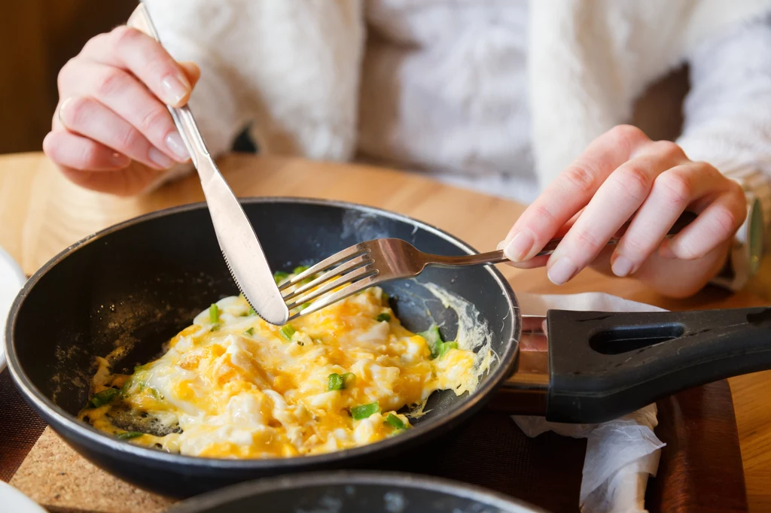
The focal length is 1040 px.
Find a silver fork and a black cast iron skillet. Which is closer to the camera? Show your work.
Silver fork: at (389, 268), depth ≈ 43.5 cm
Black cast iron skillet: at (195, 276), depth ≈ 50.7 cm
Comparison: 43.5 < 50.7
Closer to the camera: silver fork
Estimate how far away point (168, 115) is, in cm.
51.3
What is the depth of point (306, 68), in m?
0.696
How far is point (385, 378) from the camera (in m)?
0.434
